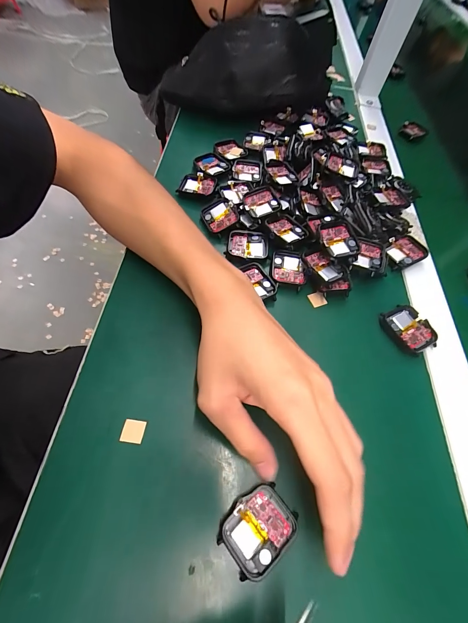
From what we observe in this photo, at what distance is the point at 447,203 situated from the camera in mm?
694

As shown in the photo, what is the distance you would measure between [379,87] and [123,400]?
63.0 cm

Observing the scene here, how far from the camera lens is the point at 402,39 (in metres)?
0.436

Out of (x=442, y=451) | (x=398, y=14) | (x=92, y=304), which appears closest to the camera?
(x=442, y=451)

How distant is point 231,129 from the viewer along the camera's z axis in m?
0.451

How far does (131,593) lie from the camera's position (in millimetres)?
202

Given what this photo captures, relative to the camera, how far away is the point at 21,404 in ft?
1.062

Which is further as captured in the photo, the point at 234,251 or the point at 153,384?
the point at 234,251

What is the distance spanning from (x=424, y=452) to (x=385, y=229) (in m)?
0.228

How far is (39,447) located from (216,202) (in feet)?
1.151

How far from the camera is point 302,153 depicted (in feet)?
1.196

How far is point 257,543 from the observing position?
17.8 cm

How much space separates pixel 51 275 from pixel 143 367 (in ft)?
3.686

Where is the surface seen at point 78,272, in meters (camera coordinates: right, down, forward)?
(-0.637, -0.160, 1.156)

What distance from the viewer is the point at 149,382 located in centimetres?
24.5

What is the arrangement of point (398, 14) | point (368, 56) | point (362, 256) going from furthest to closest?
point (368, 56) → point (398, 14) → point (362, 256)

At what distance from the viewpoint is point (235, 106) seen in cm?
41.2

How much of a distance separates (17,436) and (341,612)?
1.165 feet

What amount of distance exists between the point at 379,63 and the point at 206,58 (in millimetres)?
281

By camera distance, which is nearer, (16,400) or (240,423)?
(240,423)

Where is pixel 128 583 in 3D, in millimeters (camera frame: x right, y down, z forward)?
(-77, 198, 205)

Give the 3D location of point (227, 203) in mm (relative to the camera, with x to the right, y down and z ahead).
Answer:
(-7, -123, 321)
